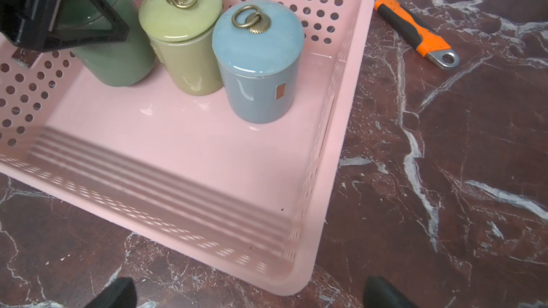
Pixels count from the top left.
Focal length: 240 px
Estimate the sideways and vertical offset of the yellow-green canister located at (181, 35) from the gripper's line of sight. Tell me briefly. 0.061 metres to the left and 0.077 metres up.
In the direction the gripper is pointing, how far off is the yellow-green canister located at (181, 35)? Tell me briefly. 0.172 metres from the fingertips.
